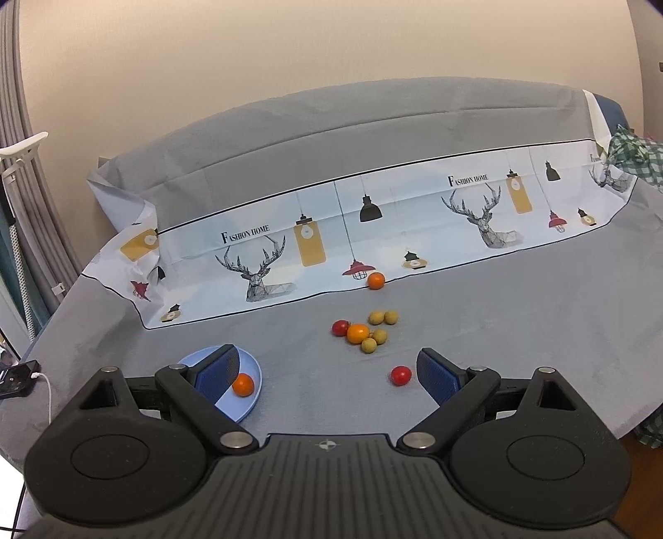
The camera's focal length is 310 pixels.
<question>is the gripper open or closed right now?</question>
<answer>open</answer>
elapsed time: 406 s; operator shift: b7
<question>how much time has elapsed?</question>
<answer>The elapsed time is 406 s.</answer>
<question>In this image, is the spot at pixel (508, 41) over 30 centimeters away from the camera? Return a boolean.</question>
<answer>True</answer>
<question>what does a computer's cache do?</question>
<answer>It keeps recently or often used data close at hand so it can be accessed faster.</answer>
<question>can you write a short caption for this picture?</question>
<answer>A black two-fingered gripper reaches toward small round fruits scattered on a grey cover printed with deer and lamps.</answer>
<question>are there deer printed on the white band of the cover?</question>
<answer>yes, there are</answer>
